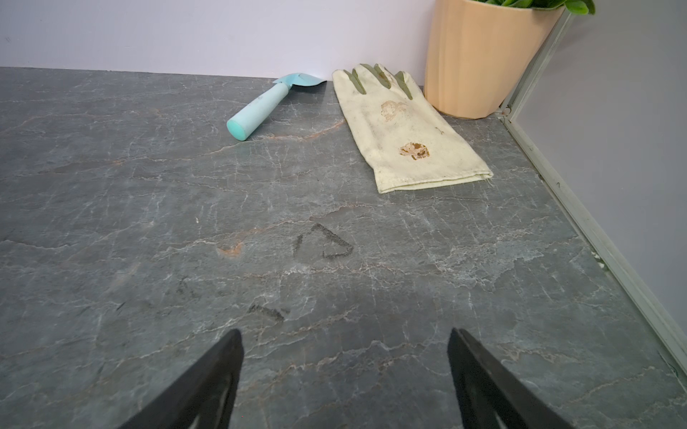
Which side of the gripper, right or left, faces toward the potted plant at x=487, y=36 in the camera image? Right.
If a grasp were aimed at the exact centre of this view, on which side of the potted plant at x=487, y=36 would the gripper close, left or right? Left.
